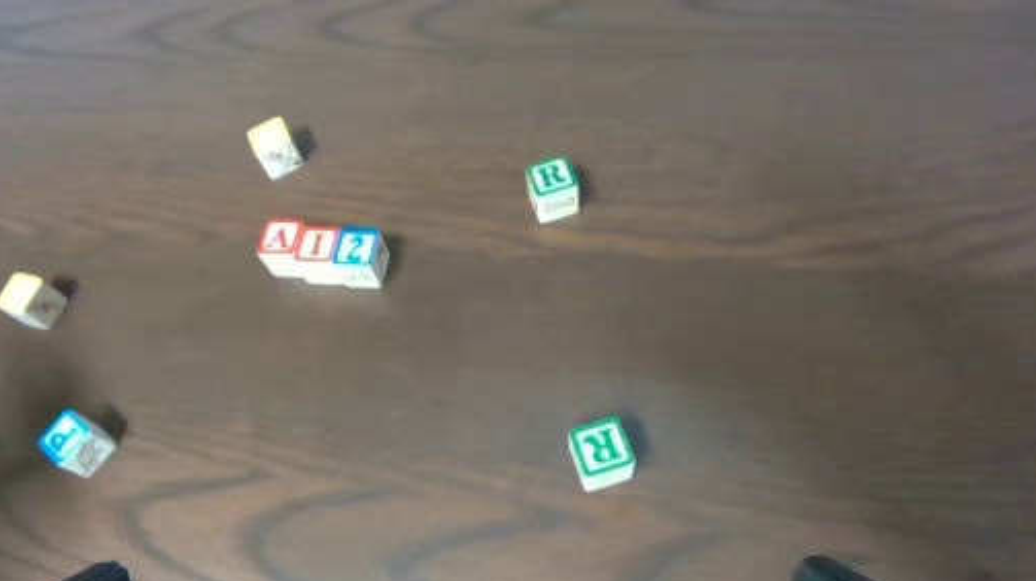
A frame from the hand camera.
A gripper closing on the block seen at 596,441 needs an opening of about 3.1 cm.
